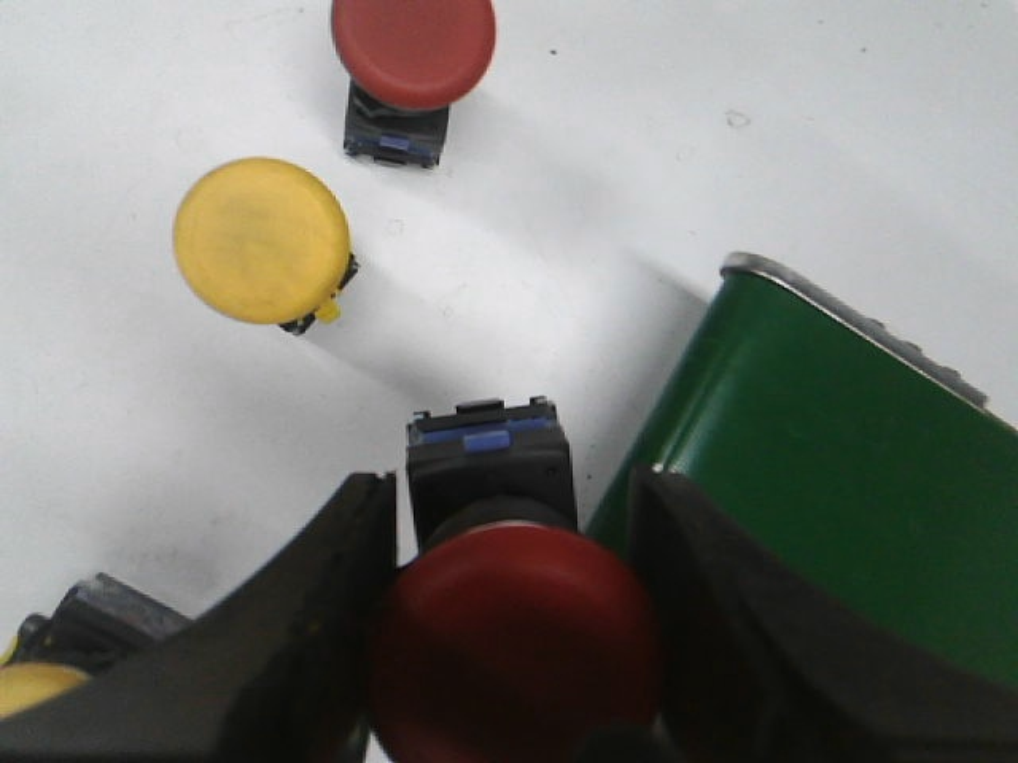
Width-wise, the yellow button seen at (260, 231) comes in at 38 mm.
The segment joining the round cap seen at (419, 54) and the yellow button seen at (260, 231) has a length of 55 mm.
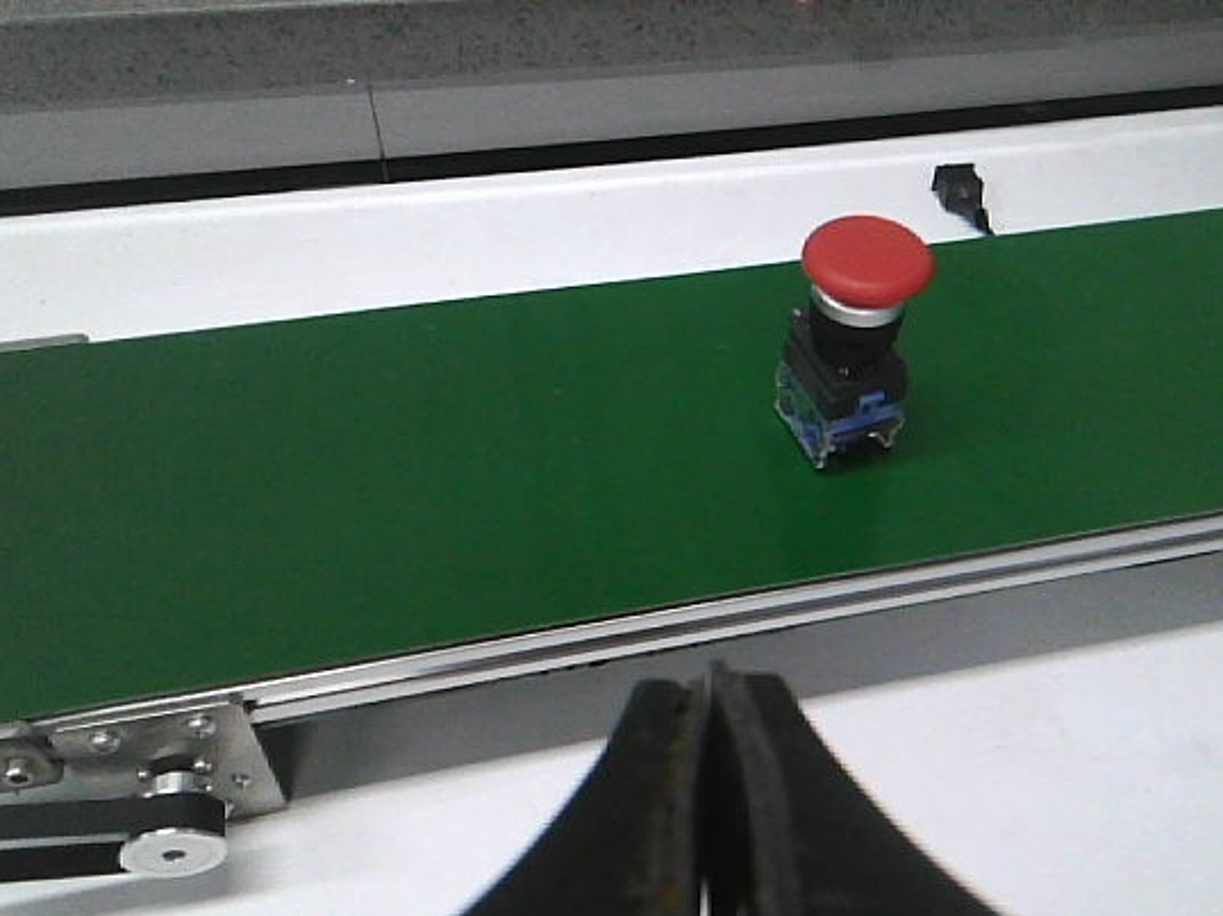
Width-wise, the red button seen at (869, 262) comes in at 36 mm.
